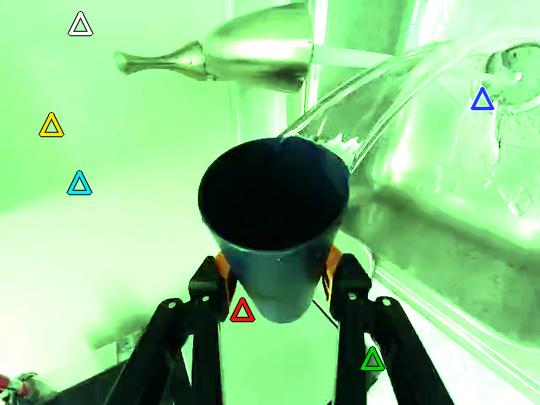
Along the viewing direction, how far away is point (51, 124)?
29.3 cm.
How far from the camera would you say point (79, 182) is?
34.4 cm.
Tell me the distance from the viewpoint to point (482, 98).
32.6 cm.
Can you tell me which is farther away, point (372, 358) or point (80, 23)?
Point (372, 358).
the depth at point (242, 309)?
47.2 cm.
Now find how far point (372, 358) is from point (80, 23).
75.0 cm.
